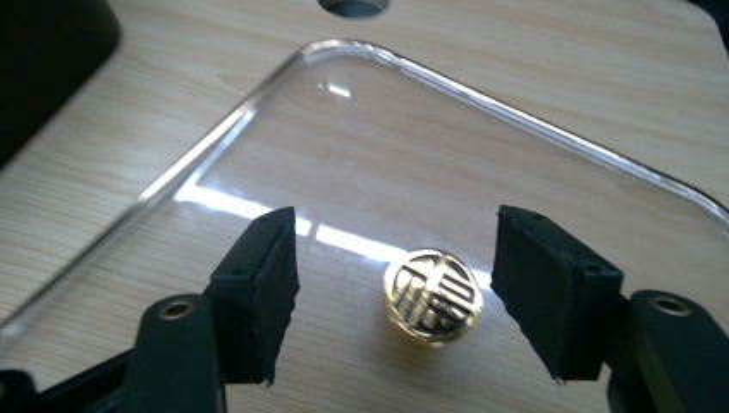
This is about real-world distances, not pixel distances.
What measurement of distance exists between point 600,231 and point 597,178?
3.2 centimetres

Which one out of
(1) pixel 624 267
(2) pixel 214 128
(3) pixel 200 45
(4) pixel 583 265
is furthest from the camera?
(3) pixel 200 45

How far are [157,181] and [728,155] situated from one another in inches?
11.68

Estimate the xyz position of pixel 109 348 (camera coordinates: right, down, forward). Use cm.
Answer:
(-9.4, 5.2, 13.7)

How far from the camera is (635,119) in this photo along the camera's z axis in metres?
0.213

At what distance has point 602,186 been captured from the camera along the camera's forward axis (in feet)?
0.615

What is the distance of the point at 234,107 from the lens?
0.651ft

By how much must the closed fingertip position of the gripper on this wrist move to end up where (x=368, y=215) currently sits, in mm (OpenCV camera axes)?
(-7, -2, 59)

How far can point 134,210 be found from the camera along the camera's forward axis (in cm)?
16.5

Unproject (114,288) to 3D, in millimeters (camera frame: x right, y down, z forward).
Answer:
(-99, 33, 147)

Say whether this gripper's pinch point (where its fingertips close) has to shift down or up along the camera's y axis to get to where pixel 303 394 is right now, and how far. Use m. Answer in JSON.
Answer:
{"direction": "down", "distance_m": 0.061}

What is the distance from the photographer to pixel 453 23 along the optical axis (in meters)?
0.248

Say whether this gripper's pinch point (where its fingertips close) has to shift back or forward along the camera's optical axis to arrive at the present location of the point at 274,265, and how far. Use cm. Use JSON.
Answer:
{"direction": "back", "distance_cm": 3.4}

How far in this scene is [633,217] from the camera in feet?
0.590

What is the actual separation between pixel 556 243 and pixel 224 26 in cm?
23.1

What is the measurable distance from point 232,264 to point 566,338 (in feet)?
0.217

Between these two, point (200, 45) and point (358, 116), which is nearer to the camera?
point (358, 116)

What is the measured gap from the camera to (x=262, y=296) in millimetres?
71

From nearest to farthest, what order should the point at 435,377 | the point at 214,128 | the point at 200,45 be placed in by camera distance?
the point at 435,377 < the point at 214,128 < the point at 200,45

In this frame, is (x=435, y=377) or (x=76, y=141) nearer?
(x=435, y=377)

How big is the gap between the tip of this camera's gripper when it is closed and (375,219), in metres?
0.058

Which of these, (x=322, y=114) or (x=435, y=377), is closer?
(x=435, y=377)

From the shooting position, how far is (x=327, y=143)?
0.623 feet

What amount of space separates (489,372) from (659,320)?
9.2 centimetres

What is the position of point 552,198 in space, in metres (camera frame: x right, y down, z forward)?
(0.092, -0.004, 0.182)

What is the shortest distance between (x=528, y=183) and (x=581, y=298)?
128 millimetres

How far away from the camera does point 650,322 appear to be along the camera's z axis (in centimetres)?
6.1
